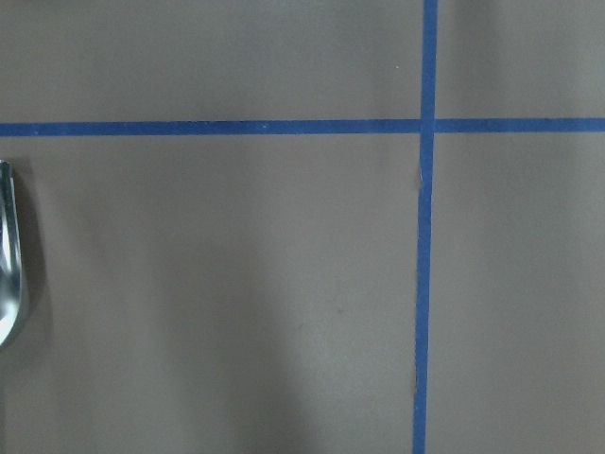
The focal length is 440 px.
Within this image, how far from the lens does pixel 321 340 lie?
338 mm

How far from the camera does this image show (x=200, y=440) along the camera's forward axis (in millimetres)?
349

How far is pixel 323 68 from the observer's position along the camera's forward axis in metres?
0.315

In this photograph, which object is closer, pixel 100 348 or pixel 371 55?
pixel 371 55

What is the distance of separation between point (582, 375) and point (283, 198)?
10.64 inches

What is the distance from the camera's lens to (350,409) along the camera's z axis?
34.4 centimetres

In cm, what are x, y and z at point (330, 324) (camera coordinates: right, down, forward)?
(2.1, 7.7, 33.7)

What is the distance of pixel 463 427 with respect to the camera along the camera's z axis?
0.344 m

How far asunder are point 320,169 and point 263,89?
0.072 meters

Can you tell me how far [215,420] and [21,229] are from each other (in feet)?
0.689

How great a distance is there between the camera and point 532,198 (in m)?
0.324

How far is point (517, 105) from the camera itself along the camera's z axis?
1.038 ft

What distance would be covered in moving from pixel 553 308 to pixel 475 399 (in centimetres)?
9.2

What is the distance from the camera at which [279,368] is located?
0.341 metres

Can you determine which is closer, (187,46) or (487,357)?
(187,46)

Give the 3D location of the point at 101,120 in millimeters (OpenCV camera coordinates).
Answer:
(-149, -77, 321)

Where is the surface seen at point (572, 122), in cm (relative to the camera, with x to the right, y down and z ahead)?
(19.6, -7.5, 31.7)

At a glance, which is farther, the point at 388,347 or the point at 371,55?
the point at 388,347

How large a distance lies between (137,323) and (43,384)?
93 mm

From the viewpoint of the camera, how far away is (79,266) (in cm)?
33.4

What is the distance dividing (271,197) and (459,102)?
6.03 inches
